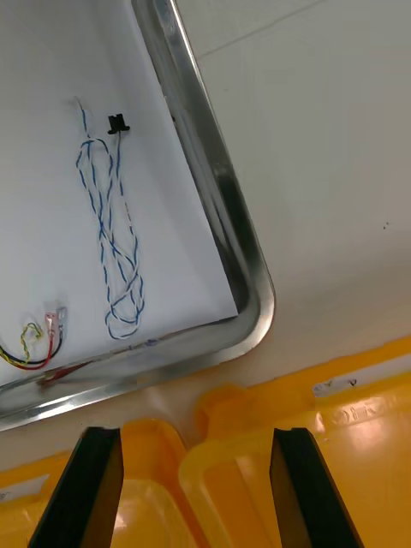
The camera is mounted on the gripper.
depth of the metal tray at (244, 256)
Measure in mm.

200mm

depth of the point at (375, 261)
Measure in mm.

230mm

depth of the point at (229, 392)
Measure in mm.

253mm

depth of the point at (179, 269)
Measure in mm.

232mm

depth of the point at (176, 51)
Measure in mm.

177mm

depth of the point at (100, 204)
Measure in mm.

224mm

